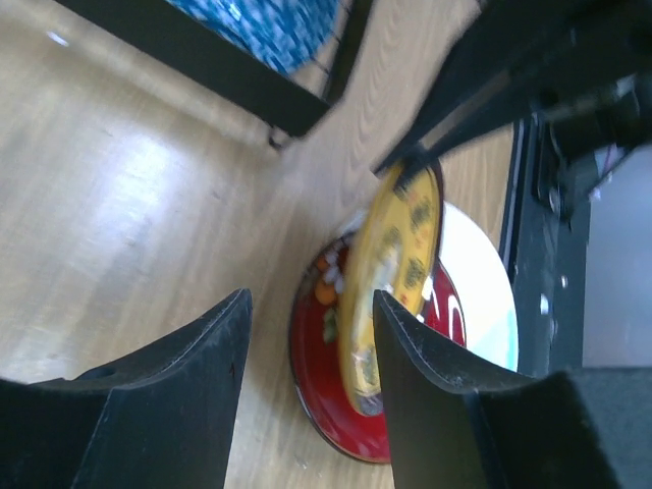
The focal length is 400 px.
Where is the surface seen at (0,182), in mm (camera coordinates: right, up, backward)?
(-181, 37, -217)

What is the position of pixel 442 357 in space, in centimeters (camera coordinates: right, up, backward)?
(2.4, -2.3, -8.4)

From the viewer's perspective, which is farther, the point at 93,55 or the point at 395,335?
the point at 93,55

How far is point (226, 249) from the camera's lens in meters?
0.27

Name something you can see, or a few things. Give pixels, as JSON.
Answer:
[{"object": "plate", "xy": [397, 265]}]

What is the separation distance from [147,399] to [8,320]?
0.656ft

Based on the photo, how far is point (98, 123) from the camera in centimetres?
24.7

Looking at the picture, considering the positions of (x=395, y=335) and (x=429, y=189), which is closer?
(x=395, y=335)

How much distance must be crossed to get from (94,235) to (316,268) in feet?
0.44

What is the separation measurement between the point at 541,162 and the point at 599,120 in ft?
0.23

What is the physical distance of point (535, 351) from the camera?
16.40 inches

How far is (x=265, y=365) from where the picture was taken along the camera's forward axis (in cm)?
27.2

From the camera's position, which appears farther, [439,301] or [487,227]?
[487,227]

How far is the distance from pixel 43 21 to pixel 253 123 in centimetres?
13.9

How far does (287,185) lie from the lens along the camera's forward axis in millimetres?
307

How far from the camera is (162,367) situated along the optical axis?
0.261 feet

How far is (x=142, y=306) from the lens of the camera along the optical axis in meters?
0.24

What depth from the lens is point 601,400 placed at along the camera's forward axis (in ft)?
0.10
